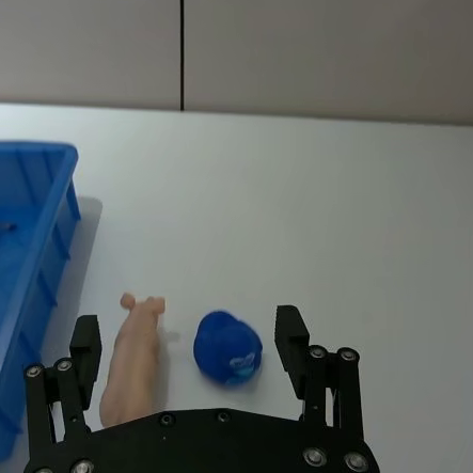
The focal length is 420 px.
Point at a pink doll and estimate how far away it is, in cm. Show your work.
Location: (128, 393)
Edge pixels: (112, 359), (157, 365)
Size in pixels = sqrt((157 - 112)^2 + (365 - 359)^2) = 45 px
Real size: about 2.8 cm
Distance from the camera = focal length * real size / size in pixels = 420 * 2.8 / 45 = 26.1 cm
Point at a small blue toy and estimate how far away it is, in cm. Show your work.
Location: (227, 347)
Edge pixels: (198, 332), (257, 368)
Size in pixels = sqrt((257 - 198)^2 + (368 - 332)^2) = 69 px
Real size: about 4.6 cm
Distance from the camera = focal length * real size / size in pixels = 420 * 4.6 / 69 = 28.0 cm
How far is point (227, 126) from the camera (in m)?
0.484
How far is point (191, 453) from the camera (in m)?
0.102
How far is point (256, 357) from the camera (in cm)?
26.7
